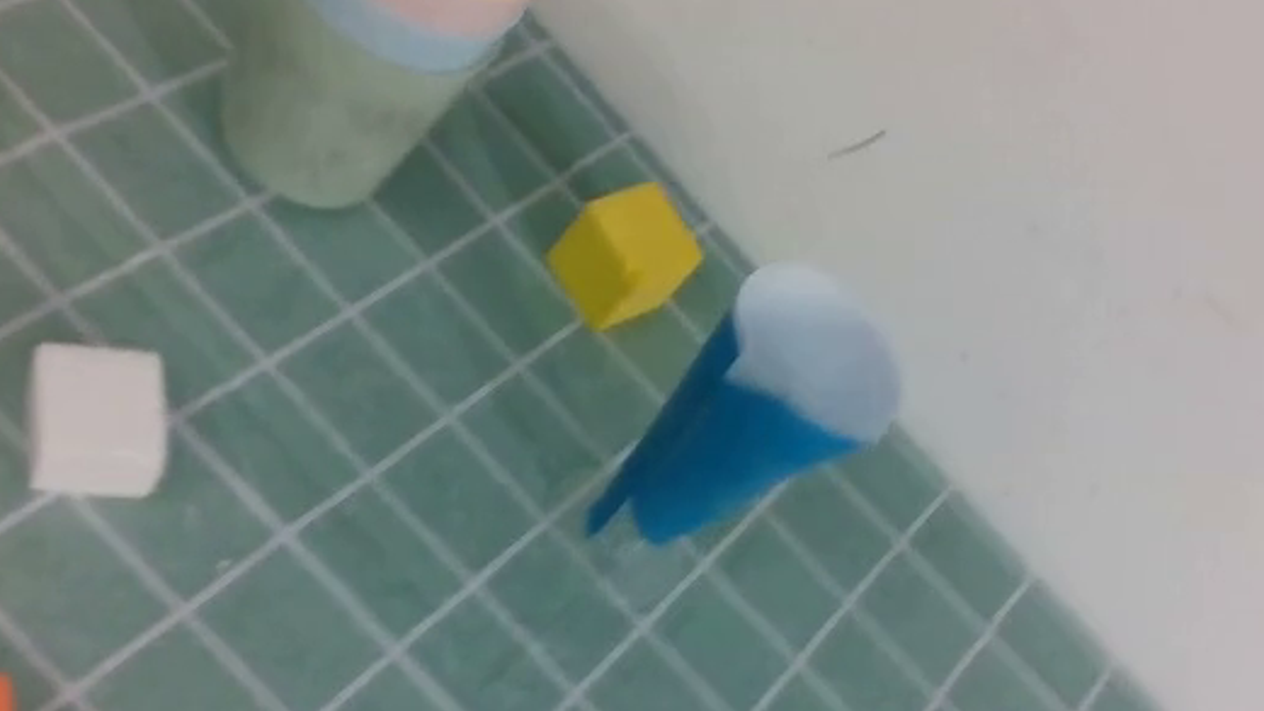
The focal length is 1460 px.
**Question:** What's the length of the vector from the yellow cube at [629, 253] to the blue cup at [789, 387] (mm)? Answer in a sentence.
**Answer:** Measured in 3D, the distance from the yellow cube at [629, 253] to the blue cup at [789, 387] is 147 mm.

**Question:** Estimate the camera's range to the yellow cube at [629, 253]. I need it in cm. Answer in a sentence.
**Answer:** Looking through the camera, the yellow cube at [629, 253] is about 53.9 cm away.

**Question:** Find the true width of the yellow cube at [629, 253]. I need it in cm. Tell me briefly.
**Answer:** For the yellow cube at [629, 253], the width is 5.1 cm.

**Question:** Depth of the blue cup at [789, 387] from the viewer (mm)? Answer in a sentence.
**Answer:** The camera is separated from the blue cup at [789, 387] by 413 mm.

